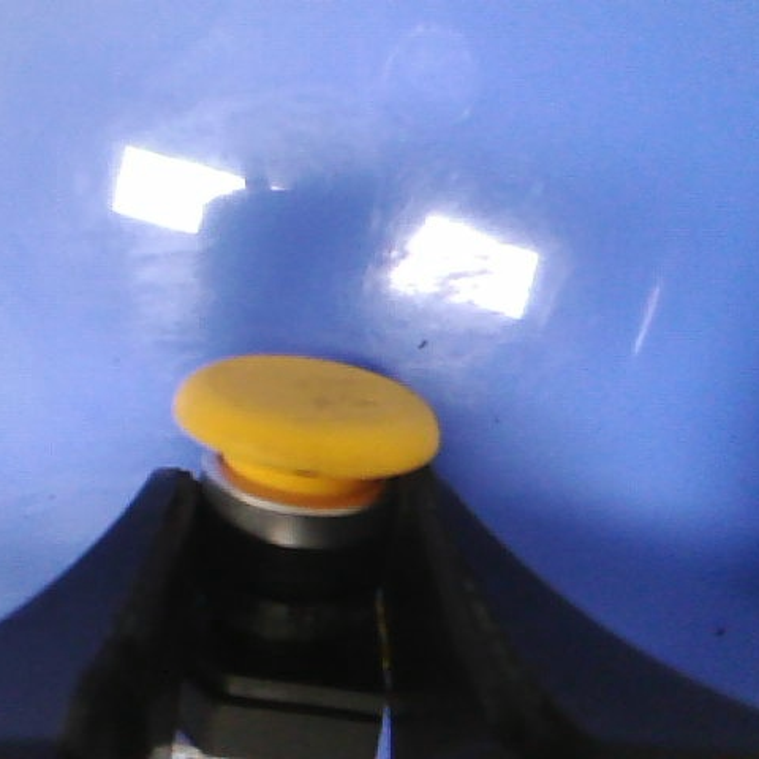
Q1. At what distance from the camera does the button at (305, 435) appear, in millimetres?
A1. 108 mm

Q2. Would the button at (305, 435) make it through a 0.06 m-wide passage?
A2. yep

